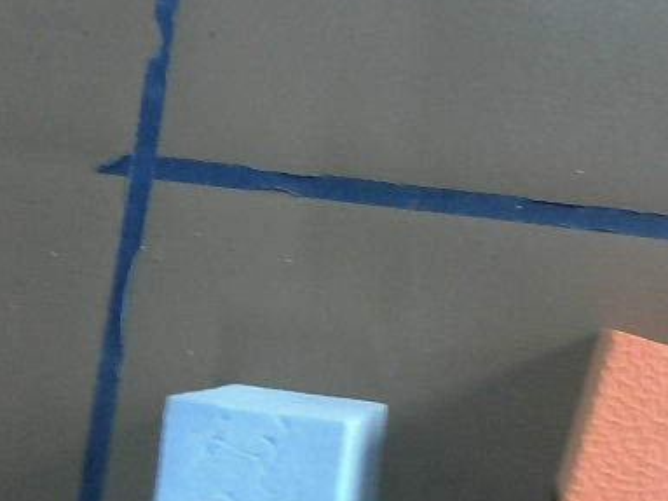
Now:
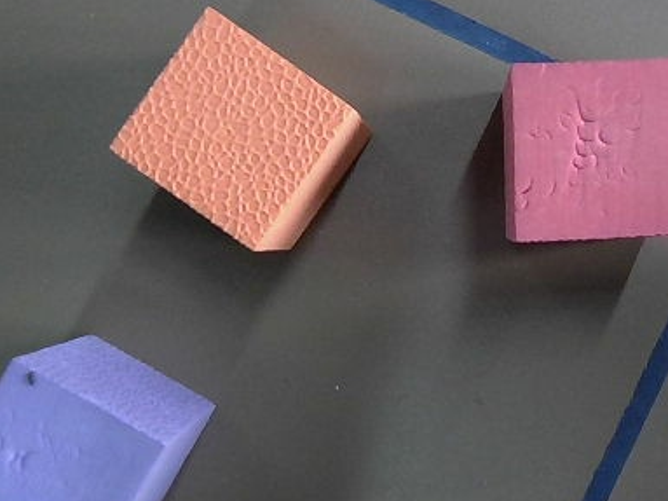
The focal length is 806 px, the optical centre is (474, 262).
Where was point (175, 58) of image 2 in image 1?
[597, 395]
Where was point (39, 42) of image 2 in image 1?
[383, 398]
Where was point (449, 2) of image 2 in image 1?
out of view
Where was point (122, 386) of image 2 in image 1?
out of view
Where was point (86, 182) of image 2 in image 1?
out of view
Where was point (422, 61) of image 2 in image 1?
out of view
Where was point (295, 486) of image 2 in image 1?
out of view
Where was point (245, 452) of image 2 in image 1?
out of view
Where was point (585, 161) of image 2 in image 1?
out of view
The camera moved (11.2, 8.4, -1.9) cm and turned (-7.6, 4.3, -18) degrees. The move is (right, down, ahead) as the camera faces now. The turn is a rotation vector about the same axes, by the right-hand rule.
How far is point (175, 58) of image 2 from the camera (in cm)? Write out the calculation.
Match in image 1: (597, 395)
Lens distortion: small
With the camera's turn undone = (597, 395) rotated by (7.6, -4.3, 18) degrees = (506, 309)
Shift in x = 506 - 175 = 331 px
Pixels from centre = 506 - 474 = 32 px
Depth = (focal length * move right - pixels from centre * move ahead) / shift = (806 * 11.2 - 32 * (-1.9)) / 331 = (9027.2 - (-60.8)) / 331 = 9088 / 331 = 27.5 cm
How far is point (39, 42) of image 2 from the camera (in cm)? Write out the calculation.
Match in image 1: (383, 398)
Lens distortion: small
With the camera's turn undone = (383, 398) rotated by (7.6, -4.3, 18) degrees = (302, 248)
Shift in x = 302 - 39 = 263 px
Pixels from centre = 302 - 474 = -172 px
Depth = (focal length * move right - pixels from centre * move ahead) / shift = (806 * 11.2 - (-172) * (-1.9)) / 263 = (9027.2 - 326.8) / 263 = 8700.4 / 263 = 33.1 cm
